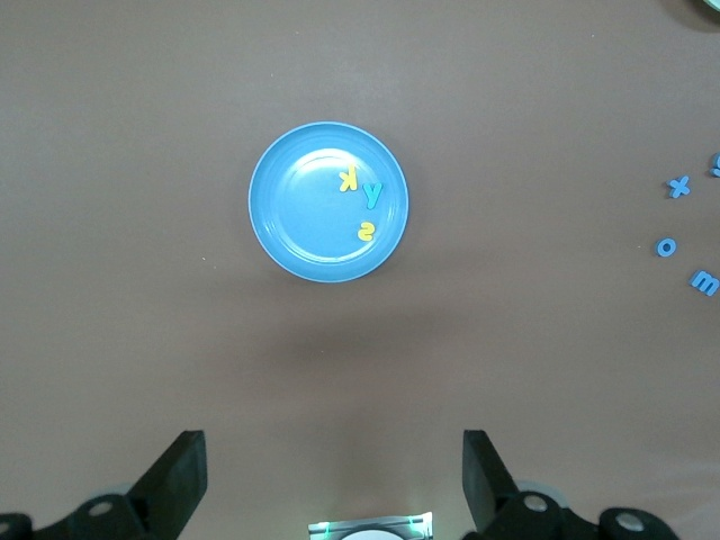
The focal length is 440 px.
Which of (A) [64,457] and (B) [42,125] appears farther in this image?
(A) [64,457]

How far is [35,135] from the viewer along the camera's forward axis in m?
0.529

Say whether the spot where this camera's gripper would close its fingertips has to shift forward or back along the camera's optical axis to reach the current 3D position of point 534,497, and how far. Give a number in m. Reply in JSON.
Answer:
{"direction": "back", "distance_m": 0.059}

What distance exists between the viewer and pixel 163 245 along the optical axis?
56.7cm

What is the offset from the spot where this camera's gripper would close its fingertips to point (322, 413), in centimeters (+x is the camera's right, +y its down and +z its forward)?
(-4.9, 13.9, 46.7)

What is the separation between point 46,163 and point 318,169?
13.34 inches

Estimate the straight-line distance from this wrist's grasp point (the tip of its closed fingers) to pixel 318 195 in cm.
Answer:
42.4

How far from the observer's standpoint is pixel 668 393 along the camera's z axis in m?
0.646

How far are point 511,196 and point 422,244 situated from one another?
13.2 centimetres

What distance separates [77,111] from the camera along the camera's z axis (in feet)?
1.722

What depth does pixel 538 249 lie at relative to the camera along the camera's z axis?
1.927 ft

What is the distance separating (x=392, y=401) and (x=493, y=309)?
0.195 meters

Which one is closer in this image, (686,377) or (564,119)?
(564,119)

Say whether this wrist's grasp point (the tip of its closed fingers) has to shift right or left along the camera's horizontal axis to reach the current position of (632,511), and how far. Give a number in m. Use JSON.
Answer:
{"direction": "right", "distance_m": 0.072}

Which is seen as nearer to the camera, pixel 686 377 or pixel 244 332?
pixel 244 332

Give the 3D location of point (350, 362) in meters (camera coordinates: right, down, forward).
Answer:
(-0.018, 0.124, 0.615)

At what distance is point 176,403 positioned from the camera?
61.9 cm

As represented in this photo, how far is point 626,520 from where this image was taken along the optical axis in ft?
0.313

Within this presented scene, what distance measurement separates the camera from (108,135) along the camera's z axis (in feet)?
1.747

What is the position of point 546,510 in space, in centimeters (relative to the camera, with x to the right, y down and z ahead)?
(4.3, 5.5, 10.1)

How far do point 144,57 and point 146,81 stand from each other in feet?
0.086

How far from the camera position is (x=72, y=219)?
1.819 ft

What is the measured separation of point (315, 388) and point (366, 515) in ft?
0.763

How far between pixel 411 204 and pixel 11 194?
506mm

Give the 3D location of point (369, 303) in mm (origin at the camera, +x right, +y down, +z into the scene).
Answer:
(8, 39, 596)
